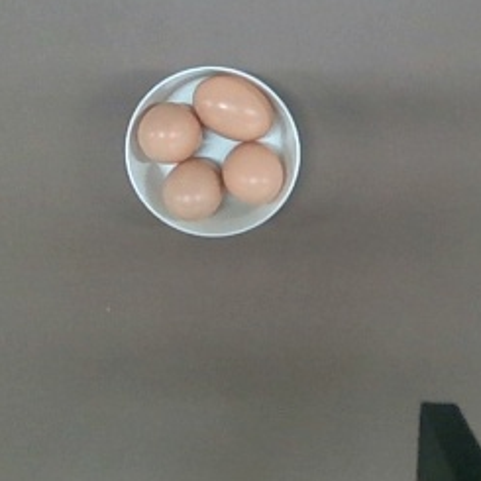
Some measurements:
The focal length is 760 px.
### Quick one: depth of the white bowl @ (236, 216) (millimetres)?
~536 mm.

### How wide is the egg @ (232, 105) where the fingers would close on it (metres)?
~0.052 m.

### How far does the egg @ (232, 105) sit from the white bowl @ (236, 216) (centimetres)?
~8.2 cm.

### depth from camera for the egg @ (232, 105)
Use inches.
~20.1 in.

